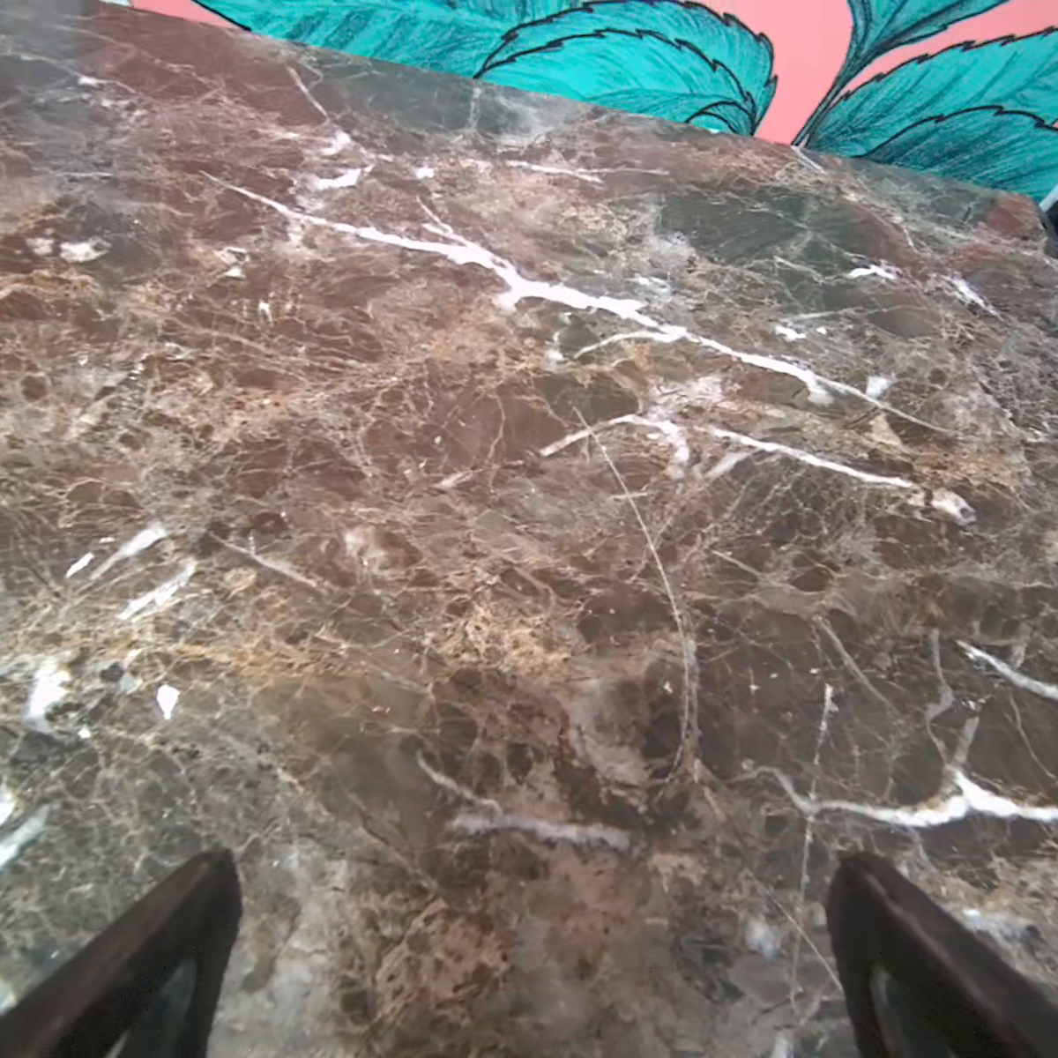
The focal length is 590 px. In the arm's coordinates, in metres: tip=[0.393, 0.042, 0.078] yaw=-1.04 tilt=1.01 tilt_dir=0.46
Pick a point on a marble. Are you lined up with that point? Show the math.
Marble: pixel (503, 504)
Spot straight below the gripper: (493, 905)
Gap right in the image ≈ 0.001 m
Gap up in the image ≈ 0.112 m
Image right, in the arm's axes = (cos(yaw), sin(yaw)) = (cos(-1.04), sin(-1.04)) = (0.506, -0.862)
Image up, in the arm's axes = (-sin(yaw), cos(yaw)) = (0.862, 0.506)
Move = gap right * image right + gap up * image up = 0.001 * (0.506, -0.862) + 0.112 * (0.862, 0.506) = (0.097, 0.056) m
Goal = tip + move = (0.393, 0.042) + (0.097, 0.056) = (0.490, 0.098) m
Distance to move = sqrt(0.097^2 + 0.056^2) = 0.112 m
Lined up (within 0.02 m)? 0.112 >= 0.02, so no
